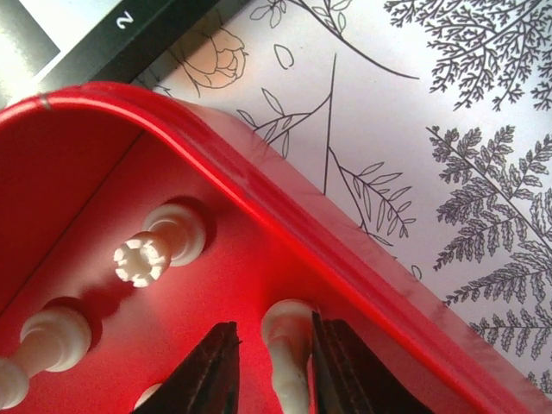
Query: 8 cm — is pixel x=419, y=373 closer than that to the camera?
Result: No
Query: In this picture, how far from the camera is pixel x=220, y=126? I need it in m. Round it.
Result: Maybe 0.09 m.
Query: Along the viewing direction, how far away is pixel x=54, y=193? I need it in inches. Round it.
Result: Roughly 3 in.
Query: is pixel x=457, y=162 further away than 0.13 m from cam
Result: No
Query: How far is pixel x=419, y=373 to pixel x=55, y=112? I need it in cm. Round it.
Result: About 11 cm, straight-line.
